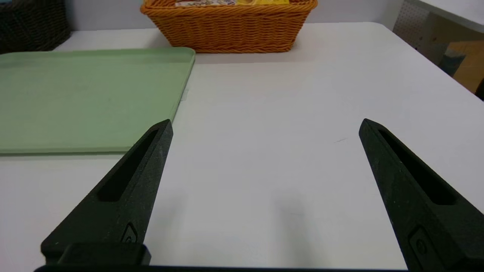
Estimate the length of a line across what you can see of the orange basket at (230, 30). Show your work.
Actual span ≈ 24.5 cm
Edge pixels: (156, 26), (302, 26)
Apparent span = 302 - 156 = 146 px
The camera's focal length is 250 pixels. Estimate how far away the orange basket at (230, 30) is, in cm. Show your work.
Distance from the camera = focal length × actual span / apparent span = 250 × 24.5 / 146 = 42.0 cm
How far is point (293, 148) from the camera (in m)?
0.262
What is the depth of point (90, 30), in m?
0.589
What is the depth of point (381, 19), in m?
0.574
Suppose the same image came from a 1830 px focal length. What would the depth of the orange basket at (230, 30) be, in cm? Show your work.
Distance from the camera = focal length × actual span / apparent span = 1830 × 24.5 / 146 = 307.1 cm
